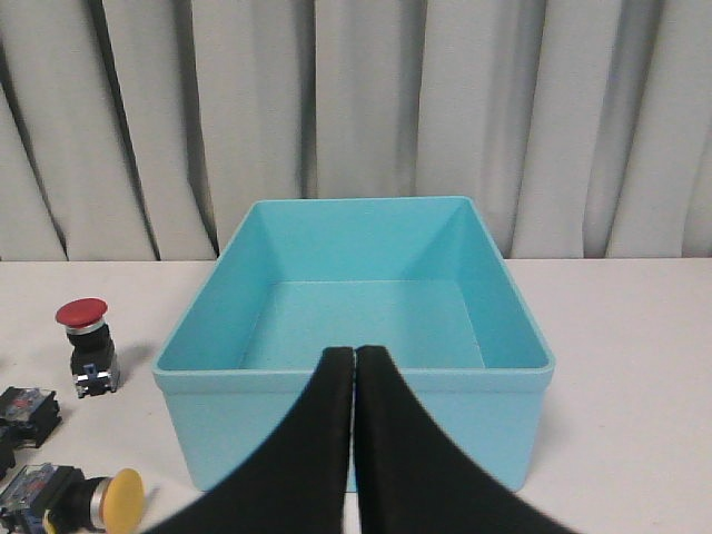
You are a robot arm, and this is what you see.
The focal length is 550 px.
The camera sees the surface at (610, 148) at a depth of 0.60 meters.
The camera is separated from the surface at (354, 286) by 0.61 meters.
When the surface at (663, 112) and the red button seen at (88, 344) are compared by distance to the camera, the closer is the red button seen at (88, 344).
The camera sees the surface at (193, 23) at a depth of 0.55 meters.
